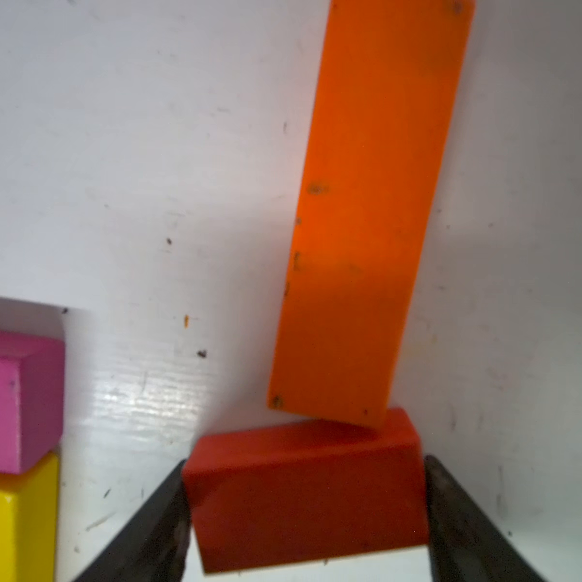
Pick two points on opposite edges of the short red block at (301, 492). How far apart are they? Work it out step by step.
Actual span ≈ 5.6 cm
Endpoints: (190, 508), (423, 475)
Span in the image = √((423 - 190)² + (508 - 475)²) = 235 px
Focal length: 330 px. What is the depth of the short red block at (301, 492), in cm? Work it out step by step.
Distance = focal length × actual span / span in the image = 330 × 5.6 / 235 = 7.9 cm
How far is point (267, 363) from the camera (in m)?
0.091
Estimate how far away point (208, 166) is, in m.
0.081
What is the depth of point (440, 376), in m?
0.093
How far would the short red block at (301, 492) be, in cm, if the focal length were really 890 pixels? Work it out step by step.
Distance = focal length × actual span / span in the image = 890 × 5.6 / 235 = 21.2 cm
